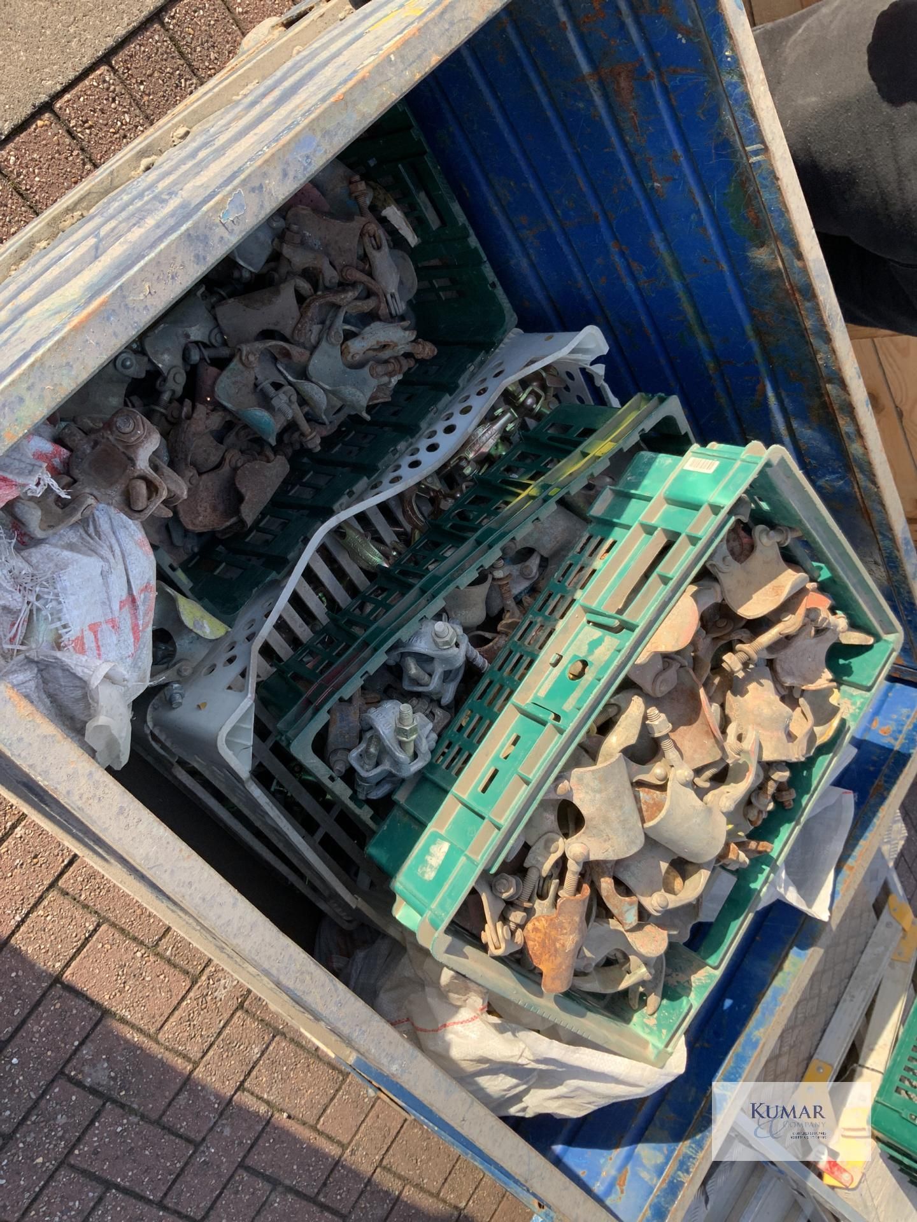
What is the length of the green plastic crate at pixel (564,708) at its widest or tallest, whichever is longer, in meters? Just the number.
0.557
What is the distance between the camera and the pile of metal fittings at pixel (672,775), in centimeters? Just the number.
101.9
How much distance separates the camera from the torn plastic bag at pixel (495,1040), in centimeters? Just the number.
107.0
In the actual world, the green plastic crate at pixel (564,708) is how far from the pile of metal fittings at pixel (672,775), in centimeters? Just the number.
12.5
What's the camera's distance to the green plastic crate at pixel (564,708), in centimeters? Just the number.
98.0
